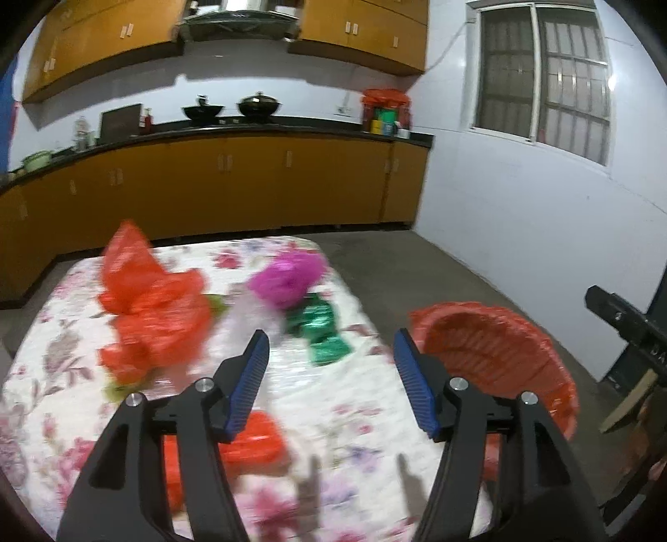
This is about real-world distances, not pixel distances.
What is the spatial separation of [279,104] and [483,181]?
1503mm

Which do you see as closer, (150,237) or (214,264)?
(214,264)

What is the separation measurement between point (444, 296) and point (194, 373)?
136.0 centimetres

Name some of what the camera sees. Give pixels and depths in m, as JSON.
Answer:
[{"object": "green foil wrapper", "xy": [323, 334], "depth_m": 0.274}, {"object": "black counter", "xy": [250, 129], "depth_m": 1.337}, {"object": "floral cloth", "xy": [325, 400], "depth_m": 0.220}, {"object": "crumpled red plastic bag", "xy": [154, 309], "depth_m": 0.203}, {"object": "magenta foil wad", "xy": [288, 277], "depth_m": 0.271}]

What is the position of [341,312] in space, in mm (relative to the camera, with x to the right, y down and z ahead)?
(13, 53, 338)

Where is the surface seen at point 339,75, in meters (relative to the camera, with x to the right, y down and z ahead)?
(0.070, -1.731, 1.770)

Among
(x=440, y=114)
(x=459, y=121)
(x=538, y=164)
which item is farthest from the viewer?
(x=440, y=114)

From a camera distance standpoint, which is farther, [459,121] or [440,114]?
[440,114]

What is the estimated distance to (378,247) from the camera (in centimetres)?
179.2

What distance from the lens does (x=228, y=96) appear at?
156.2 centimetres

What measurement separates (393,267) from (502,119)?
4.632 feet

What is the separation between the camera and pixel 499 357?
1.198 feet

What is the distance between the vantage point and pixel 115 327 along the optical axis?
18.2cm

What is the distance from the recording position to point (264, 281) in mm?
267

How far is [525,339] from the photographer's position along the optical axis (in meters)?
0.33

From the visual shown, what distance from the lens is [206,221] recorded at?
1.53 m

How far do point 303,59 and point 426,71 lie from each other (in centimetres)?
106.8

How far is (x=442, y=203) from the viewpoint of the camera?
5.974 feet
